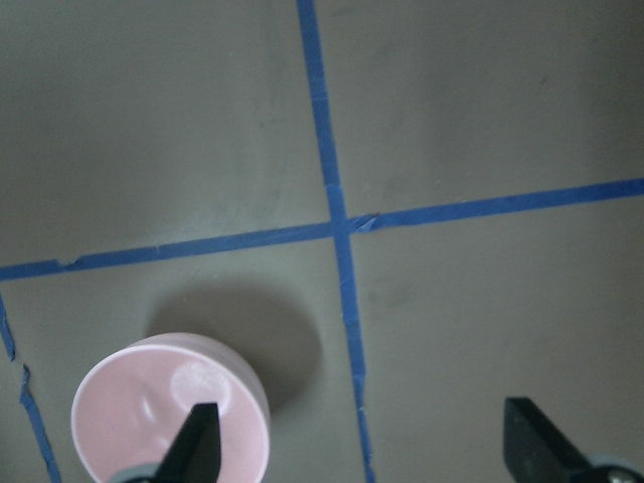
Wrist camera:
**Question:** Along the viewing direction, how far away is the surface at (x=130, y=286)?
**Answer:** 31.1cm.

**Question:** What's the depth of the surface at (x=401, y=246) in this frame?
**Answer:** Maybe 28.8cm.

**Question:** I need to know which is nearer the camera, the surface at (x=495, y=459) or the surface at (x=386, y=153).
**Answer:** The nearer one is the surface at (x=386, y=153).

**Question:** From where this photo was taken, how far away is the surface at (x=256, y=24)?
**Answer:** The camera is 26.1cm from the surface at (x=256, y=24).

